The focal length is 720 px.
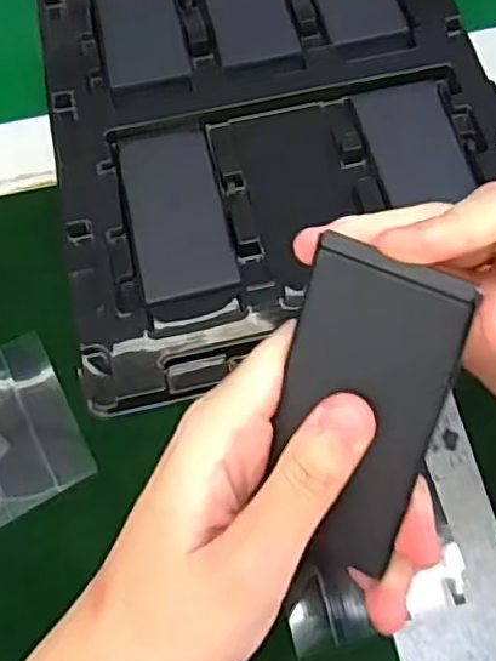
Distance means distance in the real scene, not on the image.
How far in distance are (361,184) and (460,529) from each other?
0.503 feet

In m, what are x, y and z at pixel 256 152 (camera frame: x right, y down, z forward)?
(0.004, -0.090, 0.351)

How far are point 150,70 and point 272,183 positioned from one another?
93 millimetres

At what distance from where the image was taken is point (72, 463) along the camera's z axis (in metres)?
0.312

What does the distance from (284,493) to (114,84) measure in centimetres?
24.8

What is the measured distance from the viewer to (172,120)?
1.156 feet

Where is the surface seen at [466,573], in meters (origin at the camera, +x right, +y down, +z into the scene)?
(0.083, 0.089, 0.293)

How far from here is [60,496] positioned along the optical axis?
12.08 inches

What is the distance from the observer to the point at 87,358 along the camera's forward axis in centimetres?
31.8

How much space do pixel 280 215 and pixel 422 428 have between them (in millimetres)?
162

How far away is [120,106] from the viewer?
0.355 m

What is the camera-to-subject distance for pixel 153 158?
349 mm

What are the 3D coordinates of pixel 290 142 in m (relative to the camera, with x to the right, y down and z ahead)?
(0.021, -0.095, 0.353)

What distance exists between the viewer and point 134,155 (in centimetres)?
34.8

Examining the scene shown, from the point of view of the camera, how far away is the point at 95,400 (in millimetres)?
316

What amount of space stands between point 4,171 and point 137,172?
0.070 metres

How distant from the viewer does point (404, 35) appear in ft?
1.189

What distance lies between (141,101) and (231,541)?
0.238 metres
